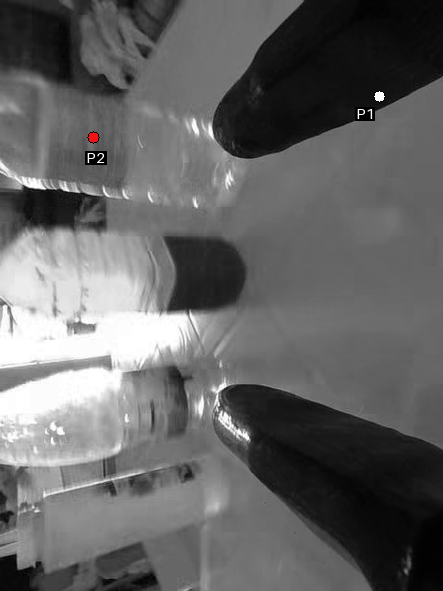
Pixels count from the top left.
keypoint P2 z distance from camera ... 23.7 cm.
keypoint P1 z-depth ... 7.5 cm.
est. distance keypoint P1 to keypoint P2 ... 20.6 cm.
